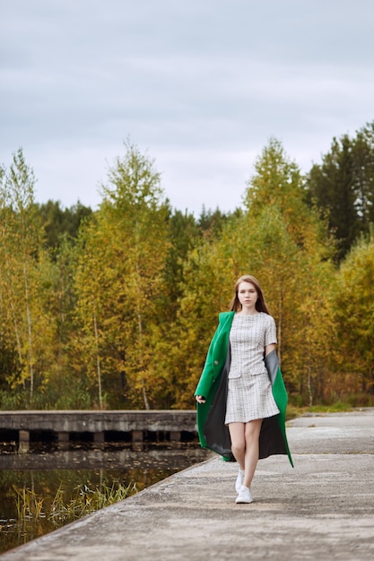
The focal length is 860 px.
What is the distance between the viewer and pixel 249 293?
7.58 meters

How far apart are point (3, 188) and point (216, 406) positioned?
24.6m

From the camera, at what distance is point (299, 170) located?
50.5 metres

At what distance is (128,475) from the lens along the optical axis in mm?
15922

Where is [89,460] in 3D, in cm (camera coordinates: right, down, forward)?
(-217, 399, 1914)

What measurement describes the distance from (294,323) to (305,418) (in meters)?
9.43

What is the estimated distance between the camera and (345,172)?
206ft

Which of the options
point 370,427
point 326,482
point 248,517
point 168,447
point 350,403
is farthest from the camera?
point 350,403

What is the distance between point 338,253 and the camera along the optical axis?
55812 millimetres

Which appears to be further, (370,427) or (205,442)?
(370,427)

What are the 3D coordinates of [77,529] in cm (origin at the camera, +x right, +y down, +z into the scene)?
(-78, 177, 612)

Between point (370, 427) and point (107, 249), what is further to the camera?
point (107, 249)

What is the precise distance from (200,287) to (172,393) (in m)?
3.90

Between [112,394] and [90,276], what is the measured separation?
4.39 metres

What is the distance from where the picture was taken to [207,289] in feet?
97.9

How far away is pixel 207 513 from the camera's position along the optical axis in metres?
6.79

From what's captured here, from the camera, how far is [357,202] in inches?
2504

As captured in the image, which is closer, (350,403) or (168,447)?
(168,447)

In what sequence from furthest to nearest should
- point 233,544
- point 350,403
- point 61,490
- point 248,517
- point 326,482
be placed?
point 350,403 → point 61,490 → point 326,482 → point 248,517 → point 233,544

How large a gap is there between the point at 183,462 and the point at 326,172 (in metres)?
49.2

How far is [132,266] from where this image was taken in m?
30.7

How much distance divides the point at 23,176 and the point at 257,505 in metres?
25.2

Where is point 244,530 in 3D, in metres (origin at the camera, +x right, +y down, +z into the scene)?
(0.39, 1.71, 5.88)
